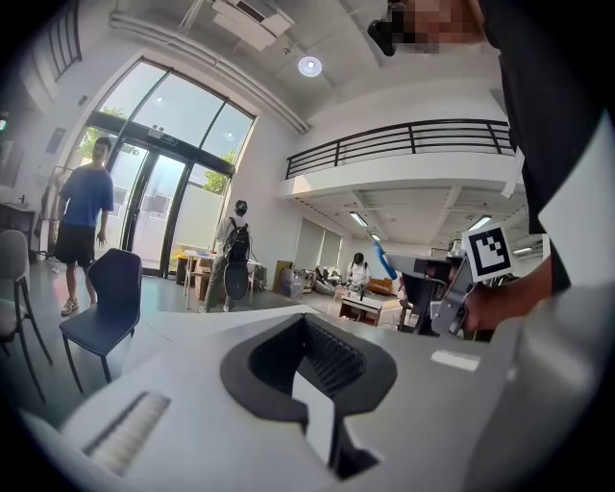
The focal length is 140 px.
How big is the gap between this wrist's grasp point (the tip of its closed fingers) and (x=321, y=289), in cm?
544.6

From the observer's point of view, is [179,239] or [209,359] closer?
[209,359]

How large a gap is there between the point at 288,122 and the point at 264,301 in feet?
15.879

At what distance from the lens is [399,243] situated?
5.323 m

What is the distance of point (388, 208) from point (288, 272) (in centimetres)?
314.7

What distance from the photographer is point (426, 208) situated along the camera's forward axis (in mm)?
2789

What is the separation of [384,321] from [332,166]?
349.1cm

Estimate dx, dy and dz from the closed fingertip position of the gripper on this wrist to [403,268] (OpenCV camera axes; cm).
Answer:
(14.0, -1.6, 8.1)

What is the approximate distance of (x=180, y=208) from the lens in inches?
91.76

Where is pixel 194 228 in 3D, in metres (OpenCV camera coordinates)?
(-2.259, -0.314, 2.600)

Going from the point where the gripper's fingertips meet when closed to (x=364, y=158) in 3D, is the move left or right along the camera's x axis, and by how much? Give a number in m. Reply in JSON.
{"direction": "right", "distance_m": 1.206}

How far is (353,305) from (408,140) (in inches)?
118.26

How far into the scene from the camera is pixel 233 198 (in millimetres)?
2939

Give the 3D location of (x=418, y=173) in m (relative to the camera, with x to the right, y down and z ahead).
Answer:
(1.713, -1.047, 1.719)

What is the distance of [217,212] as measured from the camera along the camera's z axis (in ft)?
9.603

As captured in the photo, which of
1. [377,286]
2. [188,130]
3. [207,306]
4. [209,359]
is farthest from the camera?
[377,286]

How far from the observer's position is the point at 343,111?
2.993 m

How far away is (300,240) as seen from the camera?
469.5 cm

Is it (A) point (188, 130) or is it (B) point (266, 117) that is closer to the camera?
(A) point (188, 130)

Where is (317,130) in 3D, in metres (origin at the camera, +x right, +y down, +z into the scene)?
(0.393, -3.213, 3.506)

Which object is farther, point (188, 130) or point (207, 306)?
point (188, 130)

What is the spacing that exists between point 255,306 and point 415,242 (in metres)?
6.033

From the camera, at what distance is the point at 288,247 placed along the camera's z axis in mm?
4305

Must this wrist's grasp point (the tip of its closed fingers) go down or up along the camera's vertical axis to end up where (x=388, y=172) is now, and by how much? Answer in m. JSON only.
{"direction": "up", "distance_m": 1.196}

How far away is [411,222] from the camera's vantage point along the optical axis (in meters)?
3.775

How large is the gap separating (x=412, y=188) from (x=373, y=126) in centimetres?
157.9

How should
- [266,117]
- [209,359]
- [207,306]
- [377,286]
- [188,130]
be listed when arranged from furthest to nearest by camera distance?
[377,286], [266,117], [188,130], [207,306], [209,359]
